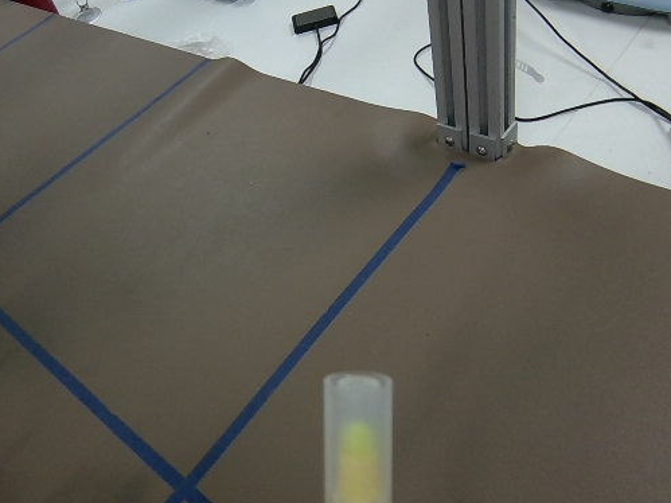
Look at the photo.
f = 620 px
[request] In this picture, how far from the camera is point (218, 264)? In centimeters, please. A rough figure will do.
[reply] 55
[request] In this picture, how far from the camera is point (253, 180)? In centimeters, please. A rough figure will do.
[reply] 62
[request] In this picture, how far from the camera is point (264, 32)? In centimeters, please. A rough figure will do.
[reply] 104
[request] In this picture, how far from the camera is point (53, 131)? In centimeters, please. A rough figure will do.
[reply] 76
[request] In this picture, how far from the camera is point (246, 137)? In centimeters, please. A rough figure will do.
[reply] 67
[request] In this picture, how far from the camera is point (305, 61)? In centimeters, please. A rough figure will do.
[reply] 95
